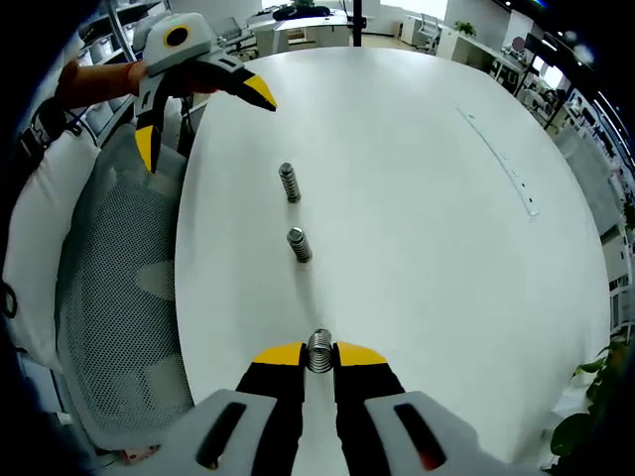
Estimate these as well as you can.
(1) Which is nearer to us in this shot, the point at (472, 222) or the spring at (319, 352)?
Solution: The spring at (319, 352).
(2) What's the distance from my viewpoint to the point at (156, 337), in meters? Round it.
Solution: ~0.18 meters.
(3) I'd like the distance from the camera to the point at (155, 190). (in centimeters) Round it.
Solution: ~24 centimeters.
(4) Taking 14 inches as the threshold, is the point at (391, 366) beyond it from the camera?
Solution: No.
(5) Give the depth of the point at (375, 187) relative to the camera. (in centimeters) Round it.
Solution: ~25 centimeters.
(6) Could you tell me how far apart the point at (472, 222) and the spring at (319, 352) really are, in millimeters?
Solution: ~257 millimeters.
